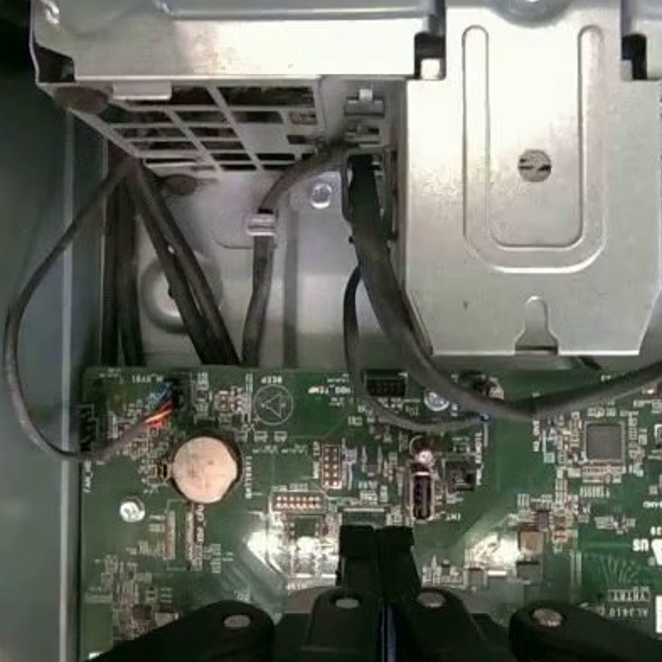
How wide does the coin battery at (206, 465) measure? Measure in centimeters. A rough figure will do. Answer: 2 cm
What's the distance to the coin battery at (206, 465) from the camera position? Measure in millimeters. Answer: 201 mm
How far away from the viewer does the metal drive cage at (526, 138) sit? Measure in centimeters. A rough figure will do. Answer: 13 cm
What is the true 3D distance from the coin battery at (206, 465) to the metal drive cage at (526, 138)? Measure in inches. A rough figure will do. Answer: 5 in
